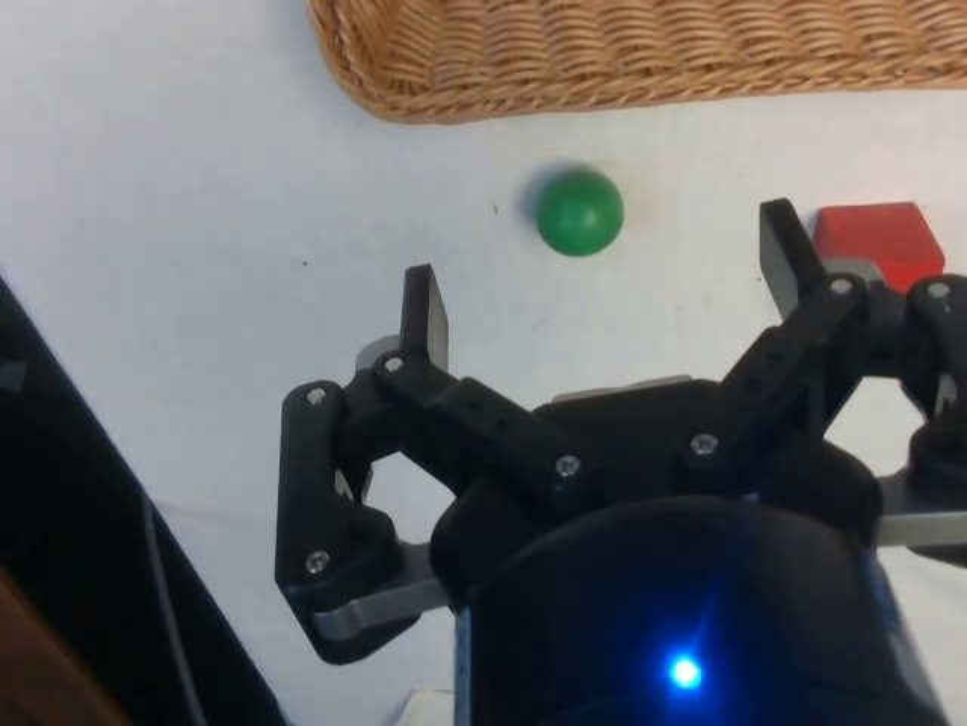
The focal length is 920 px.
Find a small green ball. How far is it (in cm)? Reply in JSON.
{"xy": [577, 209], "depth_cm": 44.4}
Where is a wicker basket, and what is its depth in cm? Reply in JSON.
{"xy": [455, 77], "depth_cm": 38.0}
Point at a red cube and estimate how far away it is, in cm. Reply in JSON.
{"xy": [884, 244], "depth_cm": 45.7}
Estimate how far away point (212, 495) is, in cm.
66.7
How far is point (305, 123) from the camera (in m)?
0.46
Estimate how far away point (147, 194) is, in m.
0.49
